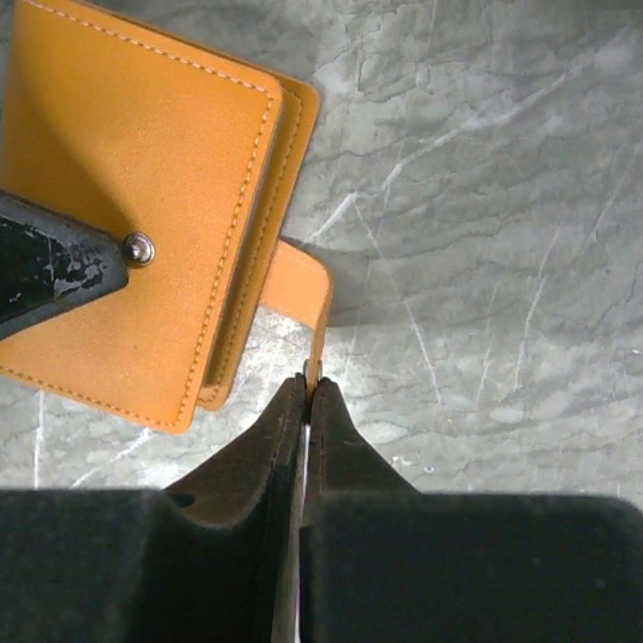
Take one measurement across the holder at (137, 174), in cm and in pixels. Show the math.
True span ≈ 10.4 cm
Edges: (144, 425), (182, 41)
Span in pixels = √((182 - 144)² + (425 - 41)²) = 386 px
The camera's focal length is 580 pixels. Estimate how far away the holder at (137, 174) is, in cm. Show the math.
Depth = focal length × true span / span in pixels = 580 × 10.4 / 386 = 15.6 cm
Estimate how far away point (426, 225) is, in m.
0.161
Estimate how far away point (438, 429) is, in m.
0.184
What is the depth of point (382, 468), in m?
0.087
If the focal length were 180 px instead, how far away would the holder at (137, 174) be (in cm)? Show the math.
Depth = focal length × true span / span in pixels = 180 × 10.4 / 386 = 4.8 cm
